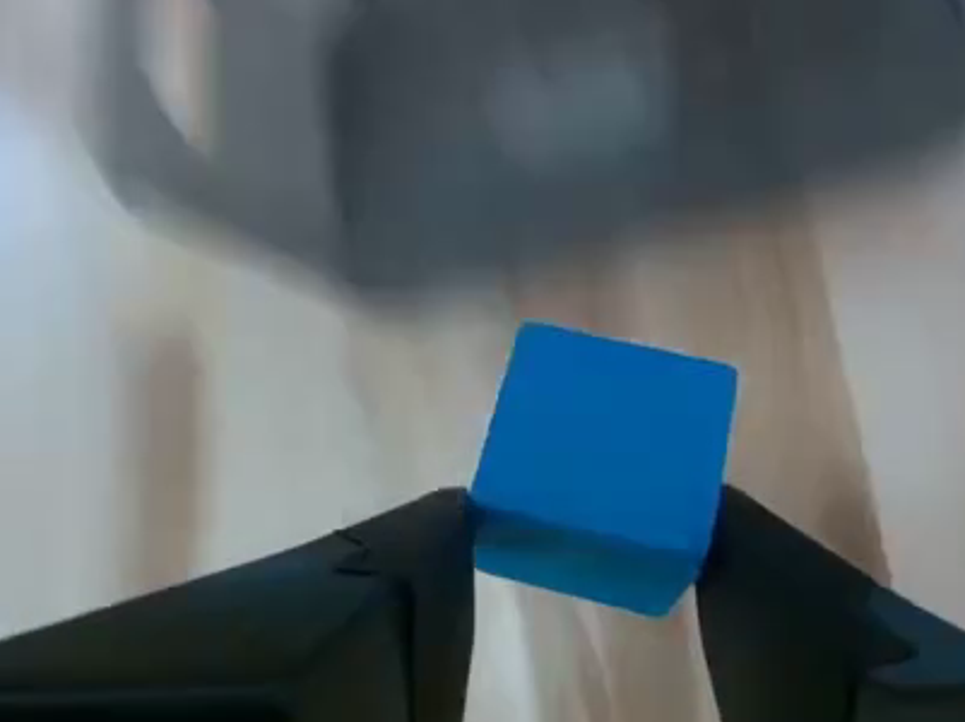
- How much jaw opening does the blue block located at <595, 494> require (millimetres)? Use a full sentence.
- For the blue block located at <595, 494>, the width is 30mm.
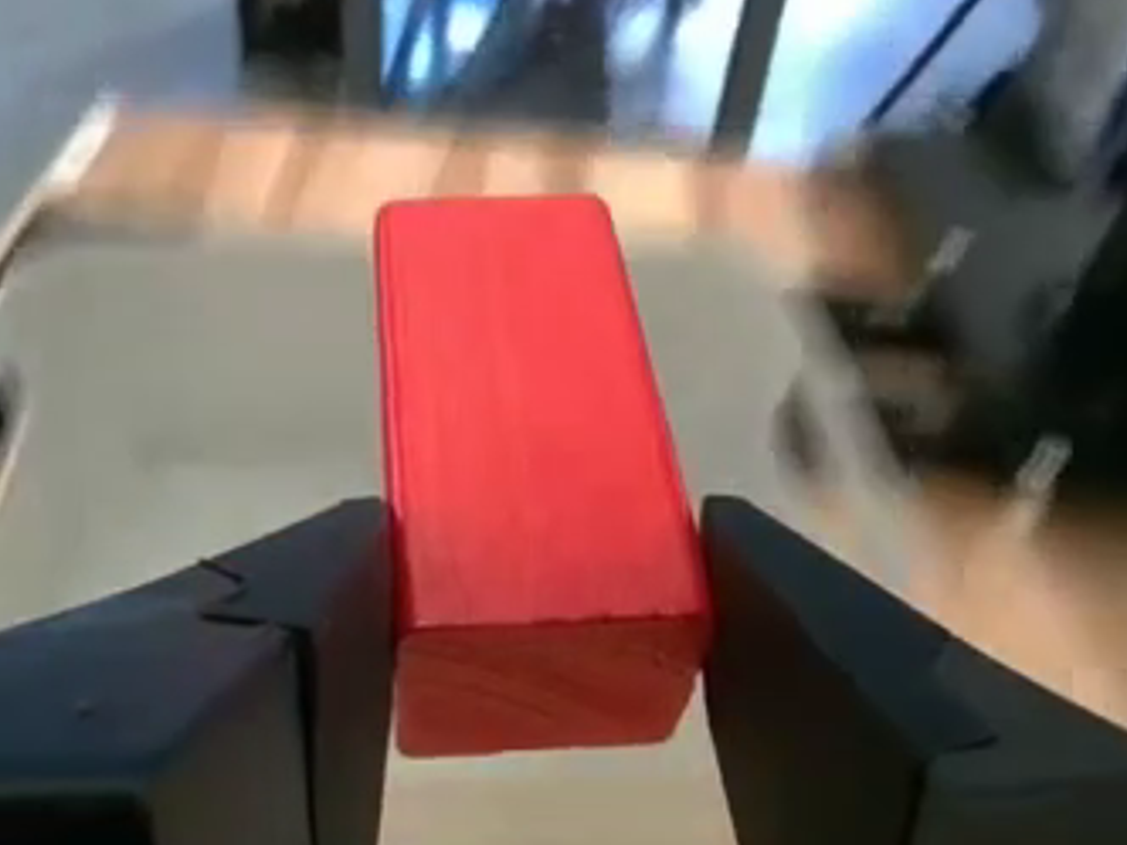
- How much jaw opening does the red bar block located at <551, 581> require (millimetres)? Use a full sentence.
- For the red bar block located at <551, 581>, the width is 28mm.
